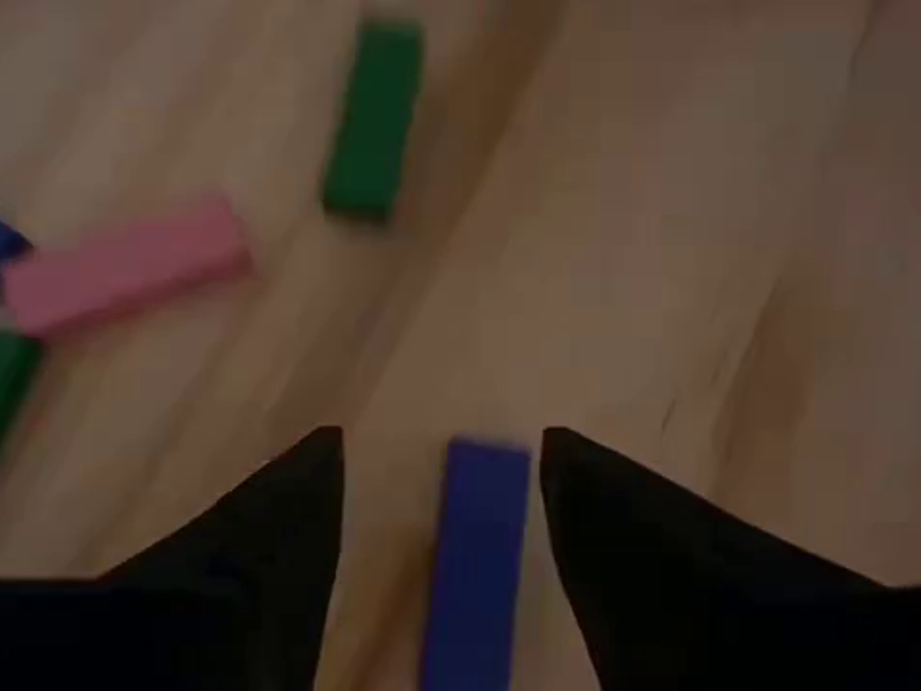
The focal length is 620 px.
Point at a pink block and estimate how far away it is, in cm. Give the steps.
Position in the image: (68, 286)
Edge pixels: (7, 305), (242, 228)
Apparent size = √((242 − 7)² + (305 − 228)²) = 247 px
Actual size ≈ 7.7 cm
Distance from the camera = focal length × actual size / apparent size = 620 × 7.7 / 247 = 19.3 cm
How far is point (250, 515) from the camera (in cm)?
7.2
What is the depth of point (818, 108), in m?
0.24
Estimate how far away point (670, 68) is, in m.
0.24
